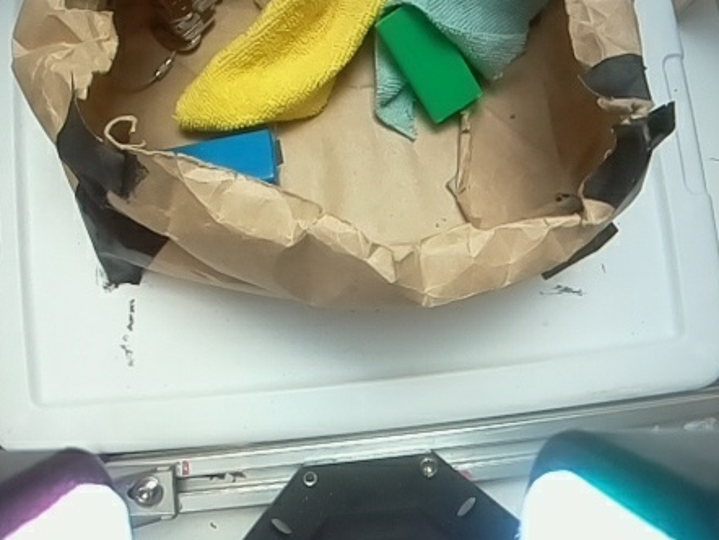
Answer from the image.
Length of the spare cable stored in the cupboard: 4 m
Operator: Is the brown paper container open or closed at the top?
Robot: Open at the top
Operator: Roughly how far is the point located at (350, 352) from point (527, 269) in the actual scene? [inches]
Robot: Around 4.6in.
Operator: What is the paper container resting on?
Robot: It is resting on a white surface with a raised rim, which looks like plastic.
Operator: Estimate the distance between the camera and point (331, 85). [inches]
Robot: Around 11.6in.
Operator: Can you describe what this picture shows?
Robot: A robot's wrist or gripper camera looks down at a brown paper container patched with black tape, which holds yellow and pale teal cloths, a blue block, a green block and a brownish, shiny item.
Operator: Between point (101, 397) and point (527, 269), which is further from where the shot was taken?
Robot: Point (101, 397).
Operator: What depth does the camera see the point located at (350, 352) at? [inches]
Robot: Around 11.2in.
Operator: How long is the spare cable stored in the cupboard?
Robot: The spare cable is 4 m long.
